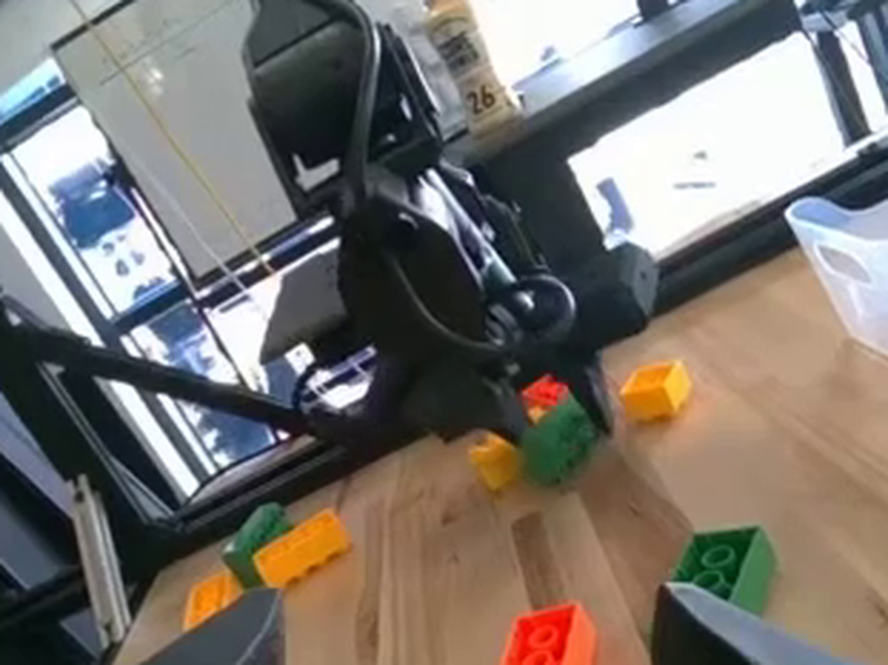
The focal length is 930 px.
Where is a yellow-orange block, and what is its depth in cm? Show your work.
Pixel: (655, 392)
Edges: (622, 398), (690, 386)
Size in pixels = √((690 − 622)² + (398 − 386)²) = 69 px
Actual size ≈ 4.1 cm
Depth = focal length × actual size / size in pixels = 930 × 4.1 / 69 = 55.3 cm
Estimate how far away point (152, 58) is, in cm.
314.6
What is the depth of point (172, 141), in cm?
325.1
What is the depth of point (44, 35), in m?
3.20
